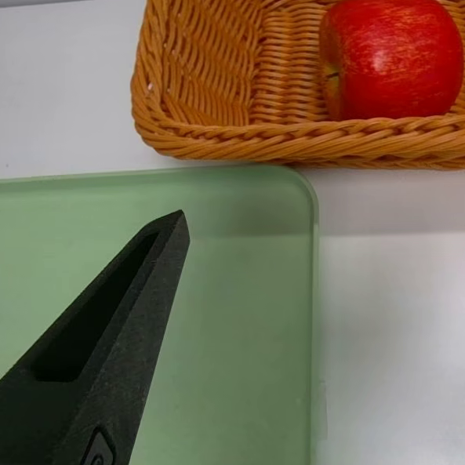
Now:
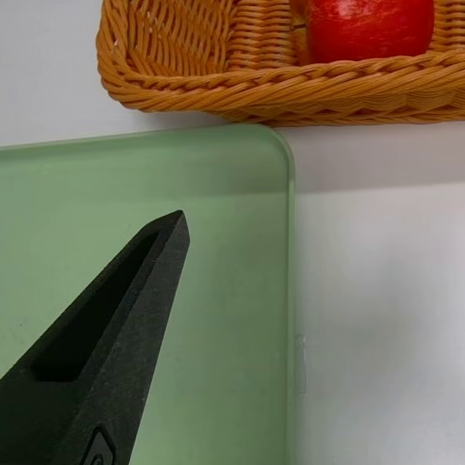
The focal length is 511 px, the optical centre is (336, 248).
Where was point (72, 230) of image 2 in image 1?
[91, 265]
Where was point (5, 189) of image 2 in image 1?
[22, 220]
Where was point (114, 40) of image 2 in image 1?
[149, 84]
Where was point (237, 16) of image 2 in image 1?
[262, 56]
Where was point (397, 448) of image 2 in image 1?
out of view
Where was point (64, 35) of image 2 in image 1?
[86, 66]
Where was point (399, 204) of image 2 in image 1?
[421, 250]
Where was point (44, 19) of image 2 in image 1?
[65, 48]
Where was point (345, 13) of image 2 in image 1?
[380, 69]
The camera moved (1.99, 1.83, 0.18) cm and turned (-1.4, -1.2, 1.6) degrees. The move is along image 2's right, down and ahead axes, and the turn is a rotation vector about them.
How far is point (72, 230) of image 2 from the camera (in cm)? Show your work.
Match in image 1: (91, 265)
Lens distortion: small
With the camera's turn undone = (91, 265) rotated by (1.4, 1.2, -1.6) degrees = (105, 259)
Shift in x = 105 - 72 = 33 px
Pixels from centre = 105 - 336 = -231 px
Depth = (focal length * move right - pixels from centre * move ahead) / shift = (511 * 1.99 - (-231) * 0.18) / 33 = (1016.89 - (-41.58)) / 33 = 1058.47 / 33 = 32.1 cm
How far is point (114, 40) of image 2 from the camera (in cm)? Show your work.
Match in image 1: (149, 84)
Lens distortion: small
With the camera's turn undone = (149, 84) rotated by (1.4, 1.2, -1.6) degrees = (155, 77)
Shift in x = 155 - 114 = 41 px
Pixels from centre = 155 - 336 = -181 px
Depth = (focal length * move right - pixels from centre * move ahead) / shift = (511 * 1.99 - (-181) * 0.18) / 41 = (1016.89 - (-32.58)) / 41 = 1049.47 / 41 = 25.6 cm
